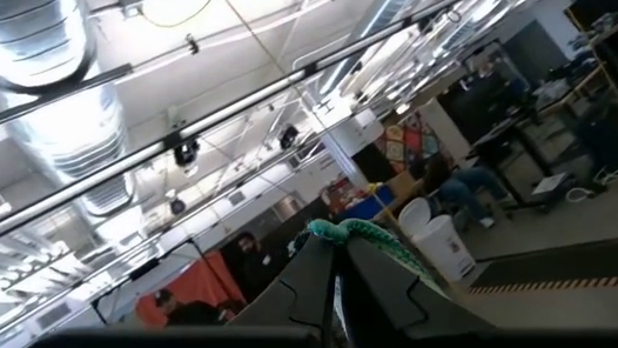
**Question:** Roughly how much farther back than pixel 141,68 is pixel 56,294? A rough figure will do.
**Answer:** 5 feet

**Question:** whats closer to the camera pixel 326,39 or pixel 416,89
**Answer:** pixel 326,39

**Question:** Camera distance of pixel 353,12? A rough figure will do.
**Answer:** 15 feet

**Question:** Is pixel 606,104 in excess of 10 feet from the lens?
**Answer:** yes

**Question:** distance pixel 564,156 and pixel 56,294
A rough figure will do.
**Answer:** 21 feet

**Question:** Pixel 326,39 to pixel 606,104, how far? A rough figure will do.
**Answer:** 10 feet

**Question:** How far does pixel 416,89 sit from pixel 353,12? A rough figure will do.
**Answer:** 5 feet

**Question:** Tell me the distance from the viewpoint to pixel 564,156. A rough figure will do.
**Answer:** 15 feet

